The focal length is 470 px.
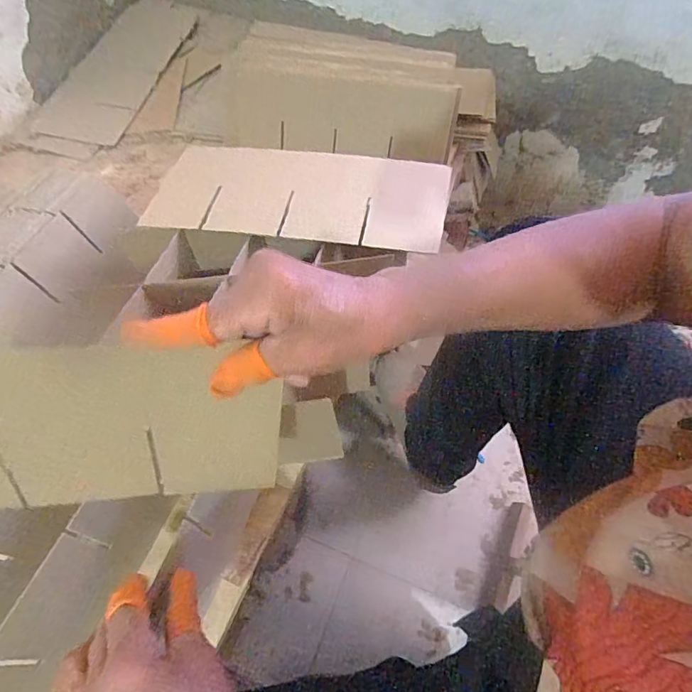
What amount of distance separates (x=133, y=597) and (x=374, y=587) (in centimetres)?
53.9

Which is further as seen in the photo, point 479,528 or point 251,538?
point 479,528

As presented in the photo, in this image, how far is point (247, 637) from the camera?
2.225ft

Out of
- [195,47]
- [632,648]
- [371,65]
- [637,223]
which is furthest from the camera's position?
[195,47]

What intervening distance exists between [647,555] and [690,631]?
0.112 ft

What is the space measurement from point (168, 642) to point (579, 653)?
22.2 cm

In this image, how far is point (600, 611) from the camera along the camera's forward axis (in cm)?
25.4

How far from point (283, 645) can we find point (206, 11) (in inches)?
44.90

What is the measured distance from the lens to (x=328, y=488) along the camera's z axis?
78.8cm

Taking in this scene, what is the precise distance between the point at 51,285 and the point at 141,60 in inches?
23.33

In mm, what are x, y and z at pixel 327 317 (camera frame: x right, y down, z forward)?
(-9, -14, 242)

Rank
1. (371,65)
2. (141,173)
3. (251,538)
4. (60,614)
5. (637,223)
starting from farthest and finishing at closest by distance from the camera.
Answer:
(141,173)
(371,65)
(251,538)
(60,614)
(637,223)

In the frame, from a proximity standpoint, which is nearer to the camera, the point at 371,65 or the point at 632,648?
the point at 632,648

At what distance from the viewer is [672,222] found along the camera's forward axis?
28.6 centimetres

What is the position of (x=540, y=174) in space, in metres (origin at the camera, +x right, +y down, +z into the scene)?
(0.424, -0.374, 1.028)

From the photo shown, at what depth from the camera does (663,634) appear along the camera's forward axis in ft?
0.741

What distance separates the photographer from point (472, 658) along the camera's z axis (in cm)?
36.6

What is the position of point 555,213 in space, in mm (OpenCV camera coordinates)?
(486, -308, 1094)

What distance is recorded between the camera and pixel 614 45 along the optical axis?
787 mm

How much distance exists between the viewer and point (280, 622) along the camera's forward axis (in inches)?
27.54

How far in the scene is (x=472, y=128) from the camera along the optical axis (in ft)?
2.369

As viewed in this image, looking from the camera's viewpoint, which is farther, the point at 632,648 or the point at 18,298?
the point at 18,298

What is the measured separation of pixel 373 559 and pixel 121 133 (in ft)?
2.703
